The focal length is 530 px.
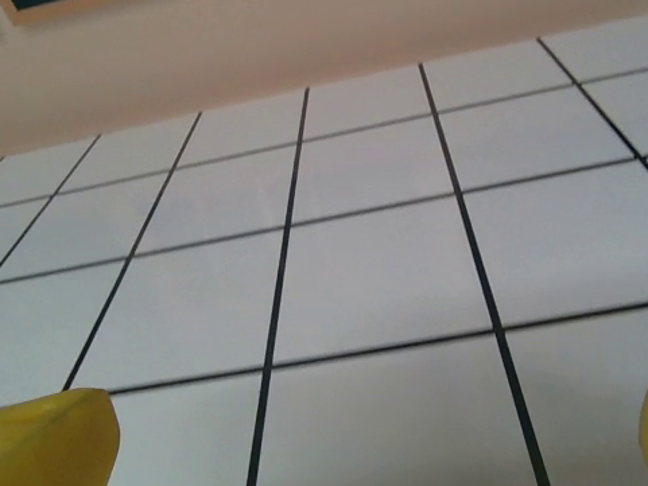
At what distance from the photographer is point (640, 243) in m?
0.23

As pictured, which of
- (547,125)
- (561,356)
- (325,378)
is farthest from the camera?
(547,125)

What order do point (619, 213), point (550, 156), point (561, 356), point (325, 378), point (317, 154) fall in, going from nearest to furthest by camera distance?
point (561, 356) → point (325, 378) → point (619, 213) → point (550, 156) → point (317, 154)

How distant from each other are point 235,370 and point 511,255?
0.14m

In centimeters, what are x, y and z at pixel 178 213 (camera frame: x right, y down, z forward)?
(-9.5, -2.0, 35.7)

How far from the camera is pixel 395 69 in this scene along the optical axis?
448 millimetres

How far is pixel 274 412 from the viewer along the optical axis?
217 mm

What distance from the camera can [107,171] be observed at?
43.8 cm

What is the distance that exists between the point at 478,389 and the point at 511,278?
0.197 feet

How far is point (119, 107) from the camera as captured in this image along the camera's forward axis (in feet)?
1.70

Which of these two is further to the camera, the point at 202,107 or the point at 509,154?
the point at 202,107

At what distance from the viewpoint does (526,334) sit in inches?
8.34

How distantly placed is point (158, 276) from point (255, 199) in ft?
0.25

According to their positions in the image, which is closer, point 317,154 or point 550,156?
point 550,156

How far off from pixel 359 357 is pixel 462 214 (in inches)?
4.00

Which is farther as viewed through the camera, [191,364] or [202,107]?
[202,107]

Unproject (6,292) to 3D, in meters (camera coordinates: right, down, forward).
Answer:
(-0.193, 0.030, 0.338)

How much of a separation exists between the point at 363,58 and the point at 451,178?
0.21m

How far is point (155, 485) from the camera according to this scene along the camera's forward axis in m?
0.21

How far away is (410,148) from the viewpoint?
1.126 feet

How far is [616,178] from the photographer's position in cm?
26.7

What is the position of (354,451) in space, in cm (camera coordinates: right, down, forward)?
(1.1, 7.5, 19.5)
